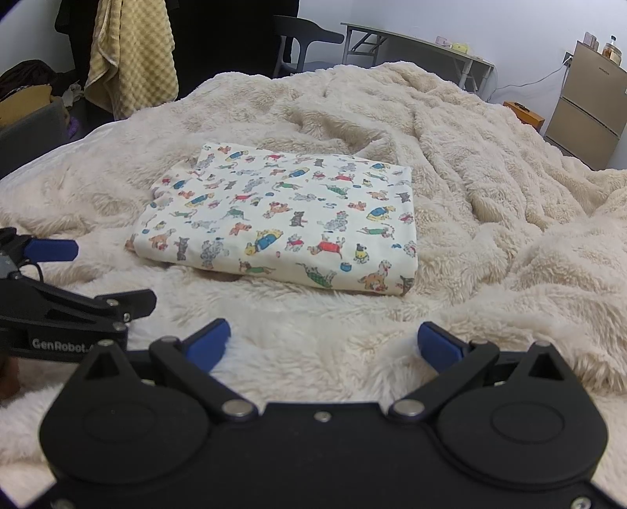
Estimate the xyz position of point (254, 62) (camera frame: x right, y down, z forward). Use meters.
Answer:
(-0.441, -1.227, 1.509)

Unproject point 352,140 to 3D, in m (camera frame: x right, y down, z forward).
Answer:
(0.043, -0.174, 0.411)

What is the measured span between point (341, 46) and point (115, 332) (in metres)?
2.38

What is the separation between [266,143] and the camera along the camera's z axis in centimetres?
41.7

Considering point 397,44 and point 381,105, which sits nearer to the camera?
point 381,105

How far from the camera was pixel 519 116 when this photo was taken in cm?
118.5

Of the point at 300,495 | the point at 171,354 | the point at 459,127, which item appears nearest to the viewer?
the point at 300,495

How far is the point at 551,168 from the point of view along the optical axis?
519 mm

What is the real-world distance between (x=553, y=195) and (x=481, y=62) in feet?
4.68

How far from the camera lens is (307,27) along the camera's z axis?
107.3cm

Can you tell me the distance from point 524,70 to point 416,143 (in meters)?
1.66

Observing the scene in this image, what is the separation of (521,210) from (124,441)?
489 mm

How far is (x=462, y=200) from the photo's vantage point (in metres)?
0.37

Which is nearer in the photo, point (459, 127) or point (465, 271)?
point (465, 271)

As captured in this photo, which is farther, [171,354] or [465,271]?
[465,271]

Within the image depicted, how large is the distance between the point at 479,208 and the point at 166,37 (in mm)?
1146

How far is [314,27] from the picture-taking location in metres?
1.06

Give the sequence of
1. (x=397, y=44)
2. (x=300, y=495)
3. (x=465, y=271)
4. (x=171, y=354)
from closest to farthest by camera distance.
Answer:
(x=300, y=495), (x=171, y=354), (x=465, y=271), (x=397, y=44)

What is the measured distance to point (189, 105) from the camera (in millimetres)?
488

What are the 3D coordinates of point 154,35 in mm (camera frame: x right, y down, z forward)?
(-643, -834, 715)

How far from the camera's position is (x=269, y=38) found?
4.780ft

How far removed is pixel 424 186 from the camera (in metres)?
0.36

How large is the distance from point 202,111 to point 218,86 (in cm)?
10.8
